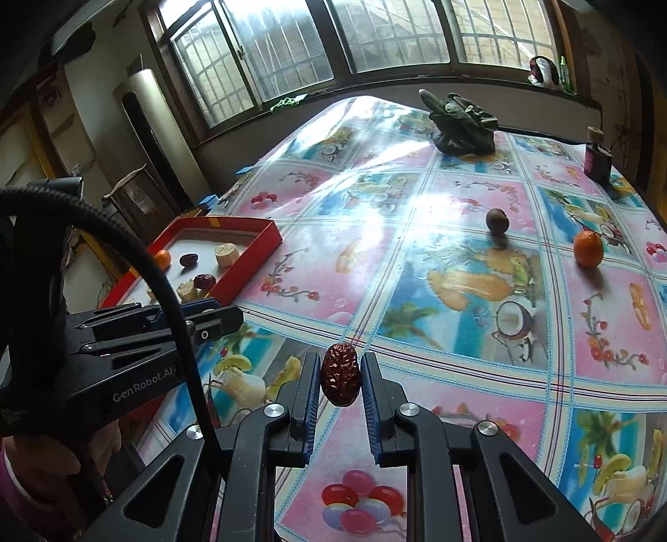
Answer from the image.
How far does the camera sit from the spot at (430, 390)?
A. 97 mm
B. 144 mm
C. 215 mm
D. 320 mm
B
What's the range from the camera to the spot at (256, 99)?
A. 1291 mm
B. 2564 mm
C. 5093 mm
A
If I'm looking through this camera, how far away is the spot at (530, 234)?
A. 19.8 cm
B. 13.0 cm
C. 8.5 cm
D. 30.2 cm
A
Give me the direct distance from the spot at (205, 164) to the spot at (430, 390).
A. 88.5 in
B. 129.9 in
A
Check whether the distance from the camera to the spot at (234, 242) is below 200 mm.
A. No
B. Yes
A
